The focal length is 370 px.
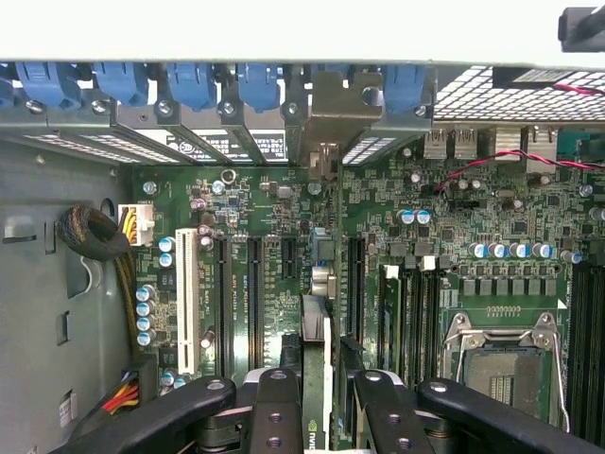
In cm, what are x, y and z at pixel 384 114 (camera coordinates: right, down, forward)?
(2.6, -3.7, 11.7)

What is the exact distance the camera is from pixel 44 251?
15.7 cm

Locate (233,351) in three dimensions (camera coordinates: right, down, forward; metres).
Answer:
(-0.042, 0.074, 0.230)

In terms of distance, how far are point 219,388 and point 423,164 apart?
180 millimetres

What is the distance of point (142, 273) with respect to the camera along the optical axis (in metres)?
0.23

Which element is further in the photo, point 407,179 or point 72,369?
point 407,179

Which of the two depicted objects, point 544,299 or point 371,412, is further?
point 544,299

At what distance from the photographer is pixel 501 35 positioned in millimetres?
78

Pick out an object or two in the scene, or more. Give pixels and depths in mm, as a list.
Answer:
- green motherboard (473,218): 230 mm
- gpu (319,326): 146 mm
- empty CPU socket (506,365): 235 mm

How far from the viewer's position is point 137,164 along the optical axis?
21.7cm

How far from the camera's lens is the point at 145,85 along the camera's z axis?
0.357 feet

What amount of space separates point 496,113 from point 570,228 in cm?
10.7

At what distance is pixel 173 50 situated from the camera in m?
0.08

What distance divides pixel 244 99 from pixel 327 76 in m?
0.03

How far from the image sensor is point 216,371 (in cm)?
22.9

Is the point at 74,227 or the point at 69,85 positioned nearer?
the point at 69,85

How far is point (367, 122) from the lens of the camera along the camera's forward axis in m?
0.12

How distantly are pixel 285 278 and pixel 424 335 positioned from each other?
0.10 meters
